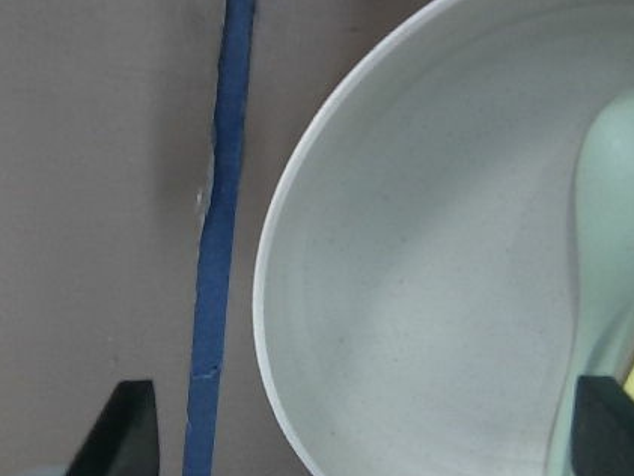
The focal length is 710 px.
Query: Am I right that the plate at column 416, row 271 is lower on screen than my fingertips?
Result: No.
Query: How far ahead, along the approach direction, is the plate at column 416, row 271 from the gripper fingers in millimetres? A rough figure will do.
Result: Approximately 66 mm.
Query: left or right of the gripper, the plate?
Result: Right, judging by the image.
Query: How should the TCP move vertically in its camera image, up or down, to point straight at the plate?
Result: Shift up, then it points at the plate.
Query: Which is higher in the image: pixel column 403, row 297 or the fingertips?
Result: In the image, pixel column 403, row 297 appears higher than the fingertips.
